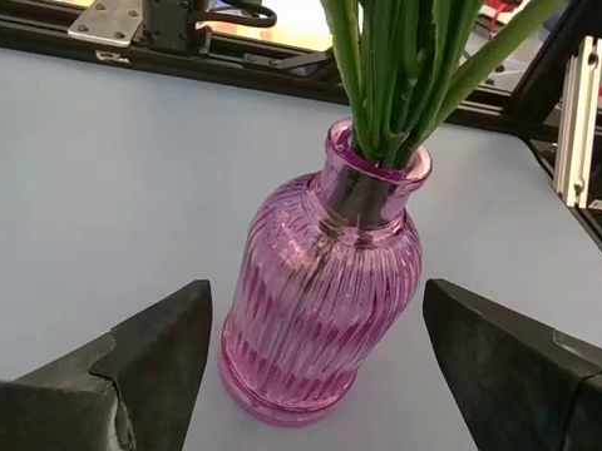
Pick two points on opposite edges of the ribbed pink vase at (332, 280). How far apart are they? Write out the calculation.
Real span: about 5.4 cm
Endpoints: (246, 248), (404, 307)
Span in the image = sqrt((404 - 246)^2 + (307 - 248)^2) = 169 px
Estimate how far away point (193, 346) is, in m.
0.089
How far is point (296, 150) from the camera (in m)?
0.329
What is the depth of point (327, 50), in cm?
37.1
